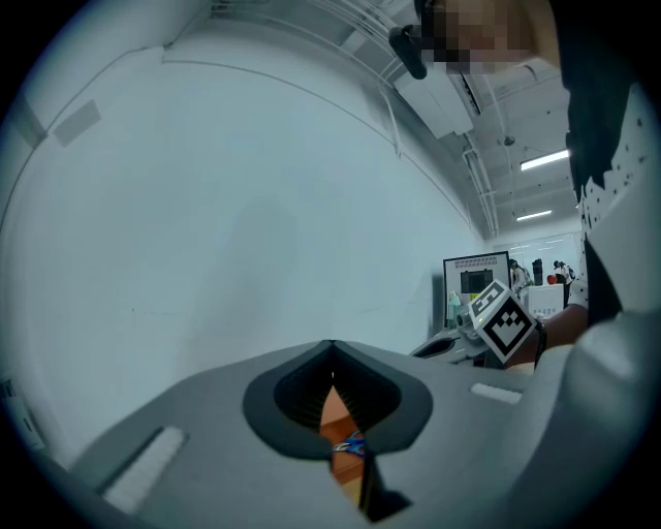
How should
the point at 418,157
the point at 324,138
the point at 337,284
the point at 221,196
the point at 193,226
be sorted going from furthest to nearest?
the point at 418,157, the point at 324,138, the point at 337,284, the point at 221,196, the point at 193,226

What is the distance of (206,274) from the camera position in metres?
0.351

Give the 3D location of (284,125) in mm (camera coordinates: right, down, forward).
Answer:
(-194, -589, 525)

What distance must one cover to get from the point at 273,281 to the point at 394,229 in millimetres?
682

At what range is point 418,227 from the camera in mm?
995

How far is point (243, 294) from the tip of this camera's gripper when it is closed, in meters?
0.384

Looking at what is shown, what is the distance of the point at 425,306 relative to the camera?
3.054 feet

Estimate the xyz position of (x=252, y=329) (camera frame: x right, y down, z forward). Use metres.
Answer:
(-0.220, 0.188, 0.399)

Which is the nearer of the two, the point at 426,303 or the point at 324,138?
the point at 324,138

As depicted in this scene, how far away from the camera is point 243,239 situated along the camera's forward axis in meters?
0.416

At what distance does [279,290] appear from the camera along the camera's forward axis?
0.457m

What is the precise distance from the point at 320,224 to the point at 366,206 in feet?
0.944

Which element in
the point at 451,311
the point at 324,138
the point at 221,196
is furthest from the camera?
the point at 451,311

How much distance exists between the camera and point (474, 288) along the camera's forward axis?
2.460 ft

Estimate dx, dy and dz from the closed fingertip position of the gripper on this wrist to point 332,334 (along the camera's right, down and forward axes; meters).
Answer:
(-0.001, 0.203, 0.424)

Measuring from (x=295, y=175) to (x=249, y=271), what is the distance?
385mm

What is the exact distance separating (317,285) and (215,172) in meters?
0.500

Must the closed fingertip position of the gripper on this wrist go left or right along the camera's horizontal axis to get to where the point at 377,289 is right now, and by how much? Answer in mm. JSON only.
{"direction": "right", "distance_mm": 207}

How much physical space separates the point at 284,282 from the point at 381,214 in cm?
59.9

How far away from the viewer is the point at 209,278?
1.162ft

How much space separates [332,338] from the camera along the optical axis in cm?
53.0

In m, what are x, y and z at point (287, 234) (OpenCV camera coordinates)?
(-0.138, -0.095, 0.493)

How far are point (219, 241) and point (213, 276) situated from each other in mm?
98

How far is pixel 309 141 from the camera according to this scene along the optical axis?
58.4 cm

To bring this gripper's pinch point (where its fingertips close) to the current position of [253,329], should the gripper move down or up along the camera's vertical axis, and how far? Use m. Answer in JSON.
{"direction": "down", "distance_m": 0.135}

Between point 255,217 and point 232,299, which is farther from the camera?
point 255,217

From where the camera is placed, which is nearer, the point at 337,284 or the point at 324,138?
the point at 337,284
